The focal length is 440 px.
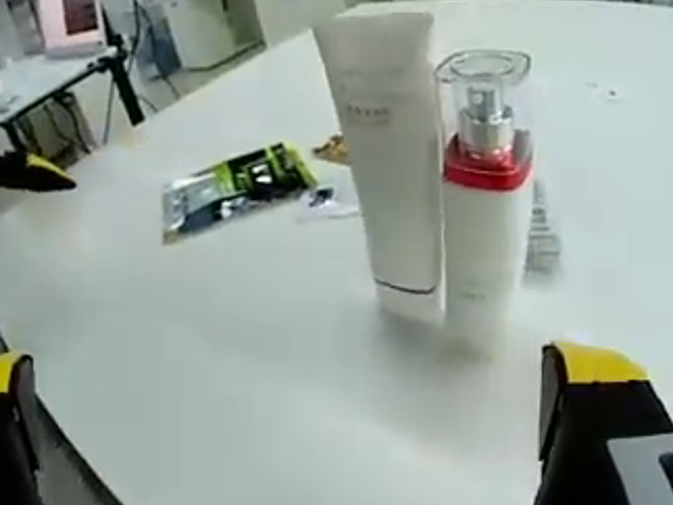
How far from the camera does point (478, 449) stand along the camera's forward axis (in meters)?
0.21

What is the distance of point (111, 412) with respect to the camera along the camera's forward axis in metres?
0.26

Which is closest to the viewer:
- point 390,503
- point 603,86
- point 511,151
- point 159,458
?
point 511,151

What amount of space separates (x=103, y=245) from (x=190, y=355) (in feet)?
0.67

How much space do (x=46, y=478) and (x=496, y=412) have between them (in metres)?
0.28

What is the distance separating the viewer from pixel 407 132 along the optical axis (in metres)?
0.20

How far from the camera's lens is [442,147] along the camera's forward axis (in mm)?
191

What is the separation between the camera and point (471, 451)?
210mm

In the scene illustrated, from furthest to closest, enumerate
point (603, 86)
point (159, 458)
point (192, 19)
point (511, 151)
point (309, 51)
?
point (192, 19) → point (309, 51) → point (603, 86) → point (159, 458) → point (511, 151)

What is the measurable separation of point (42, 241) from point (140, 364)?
0.904ft

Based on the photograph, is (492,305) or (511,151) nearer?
(511,151)

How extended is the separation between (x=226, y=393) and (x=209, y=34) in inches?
154.53

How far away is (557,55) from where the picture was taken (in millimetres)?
579

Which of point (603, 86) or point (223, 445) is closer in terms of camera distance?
point (223, 445)

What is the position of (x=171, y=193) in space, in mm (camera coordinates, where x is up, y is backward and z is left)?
(64, -474, 187)

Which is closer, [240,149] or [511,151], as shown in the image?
[511,151]

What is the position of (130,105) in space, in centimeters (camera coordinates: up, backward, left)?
(32.5, -88.7, 47.2)

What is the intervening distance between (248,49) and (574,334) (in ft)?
13.49

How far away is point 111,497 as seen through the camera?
0.21m

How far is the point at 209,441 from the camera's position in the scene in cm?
23.9

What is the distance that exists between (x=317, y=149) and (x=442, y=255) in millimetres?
288

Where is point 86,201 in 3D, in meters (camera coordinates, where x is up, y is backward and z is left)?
(0.056, -0.504, 0.323)

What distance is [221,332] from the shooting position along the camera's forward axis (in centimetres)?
30.8
